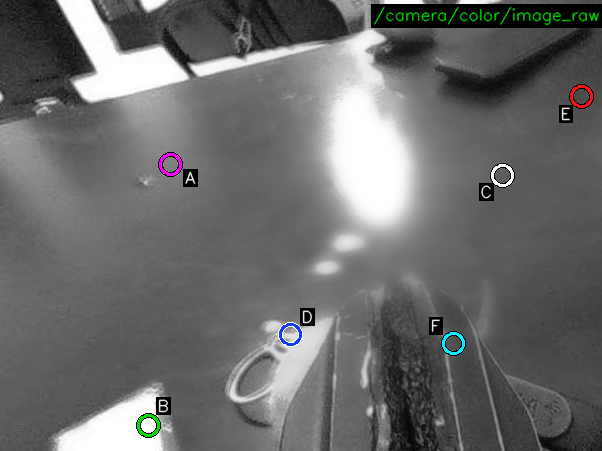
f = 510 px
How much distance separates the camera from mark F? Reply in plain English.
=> The depth is 7.9 cm.
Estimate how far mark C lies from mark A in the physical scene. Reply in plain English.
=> Somewhere around 32.4 cm.
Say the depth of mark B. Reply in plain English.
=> Mark B sits about 25.9 cm away.
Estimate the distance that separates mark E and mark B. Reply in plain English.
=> roughly 42.3 cm
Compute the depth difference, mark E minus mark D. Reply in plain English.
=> About 14.1 cm further away.
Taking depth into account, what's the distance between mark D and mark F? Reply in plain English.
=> About 21.6 cm, straight-line.
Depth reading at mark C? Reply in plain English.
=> The camera is 37.0 cm from mark C.
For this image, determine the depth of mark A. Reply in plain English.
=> It's 52.6 cm away.
